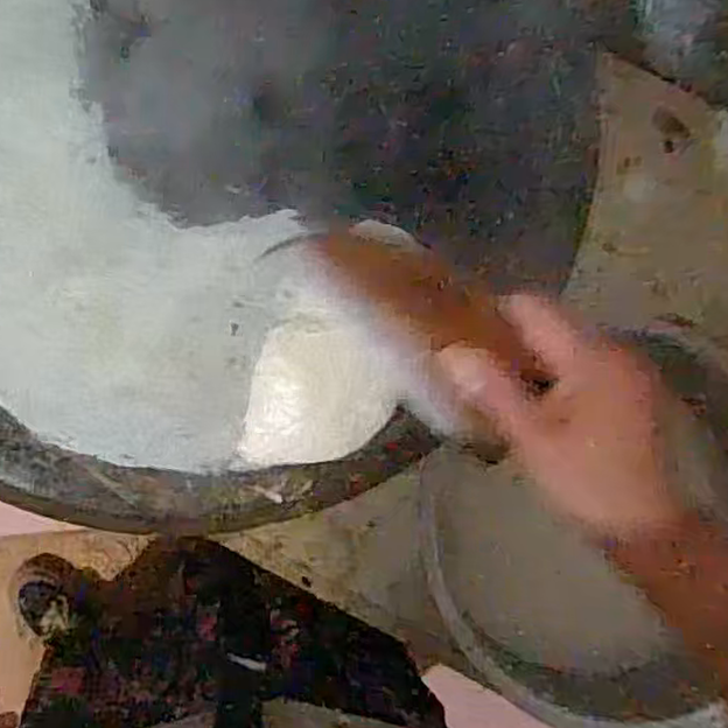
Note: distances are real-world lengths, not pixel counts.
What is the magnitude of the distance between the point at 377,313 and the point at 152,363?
14.0 centimetres

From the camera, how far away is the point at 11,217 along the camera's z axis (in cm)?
44.2

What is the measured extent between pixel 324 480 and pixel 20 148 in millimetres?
281

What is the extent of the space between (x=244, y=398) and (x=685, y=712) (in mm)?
351

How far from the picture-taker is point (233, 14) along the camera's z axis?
0.479 metres

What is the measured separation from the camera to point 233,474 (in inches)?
18.42

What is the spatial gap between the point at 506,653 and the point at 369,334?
0.318 metres

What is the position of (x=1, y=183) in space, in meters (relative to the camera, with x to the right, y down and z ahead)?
(-0.229, -0.112, 0.441)

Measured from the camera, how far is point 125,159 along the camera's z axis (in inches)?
17.95

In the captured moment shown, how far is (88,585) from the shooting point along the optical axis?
1.126 m

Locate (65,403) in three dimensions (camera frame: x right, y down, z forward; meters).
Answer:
(-0.187, 0.025, 0.447)

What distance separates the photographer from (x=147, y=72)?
0.464 m

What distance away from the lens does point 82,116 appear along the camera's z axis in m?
0.452

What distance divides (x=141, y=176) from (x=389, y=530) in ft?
1.482

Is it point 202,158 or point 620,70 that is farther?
point 620,70

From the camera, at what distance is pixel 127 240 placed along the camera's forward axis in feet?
1.497

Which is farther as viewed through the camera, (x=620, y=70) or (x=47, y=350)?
(x=620, y=70)

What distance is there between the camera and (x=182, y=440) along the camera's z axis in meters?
0.459

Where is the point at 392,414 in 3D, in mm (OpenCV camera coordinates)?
(9, 31, 477)

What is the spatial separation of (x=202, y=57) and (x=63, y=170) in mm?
115
